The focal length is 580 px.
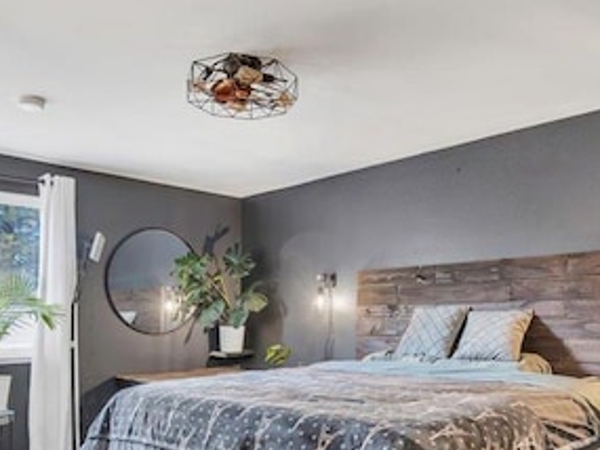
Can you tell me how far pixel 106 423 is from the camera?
3.22m

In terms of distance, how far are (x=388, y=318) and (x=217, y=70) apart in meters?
2.52

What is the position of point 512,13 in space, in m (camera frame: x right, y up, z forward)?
(0.91, 0.87, 2.56)

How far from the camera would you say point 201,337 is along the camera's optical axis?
5.81m

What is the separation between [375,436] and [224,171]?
12.0 feet

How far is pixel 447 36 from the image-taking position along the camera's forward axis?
2.77 meters

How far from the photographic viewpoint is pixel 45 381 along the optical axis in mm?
4498

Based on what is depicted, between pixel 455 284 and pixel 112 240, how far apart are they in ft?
9.94

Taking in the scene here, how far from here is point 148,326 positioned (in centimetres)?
542

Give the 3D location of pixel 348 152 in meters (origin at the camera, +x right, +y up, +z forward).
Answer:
(0.40, 0.54, 4.72)

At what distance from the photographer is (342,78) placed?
3.27 metres

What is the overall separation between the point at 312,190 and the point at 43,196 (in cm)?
231

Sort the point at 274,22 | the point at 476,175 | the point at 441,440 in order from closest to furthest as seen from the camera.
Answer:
the point at 441,440 → the point at 274,22 → the point at 476,175

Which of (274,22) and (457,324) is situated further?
(457,324)

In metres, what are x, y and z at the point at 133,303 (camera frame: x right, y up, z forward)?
(-1.51, -0.76, 5.36)

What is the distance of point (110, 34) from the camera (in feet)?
9.27

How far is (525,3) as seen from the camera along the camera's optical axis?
248cm

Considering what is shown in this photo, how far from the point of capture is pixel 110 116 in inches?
153

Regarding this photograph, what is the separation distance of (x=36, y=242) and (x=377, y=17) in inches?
140

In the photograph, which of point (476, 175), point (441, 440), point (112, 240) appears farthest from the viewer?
point (112, 240)

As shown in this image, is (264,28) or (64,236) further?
(64,236)

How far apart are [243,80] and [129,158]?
2236 millimetres
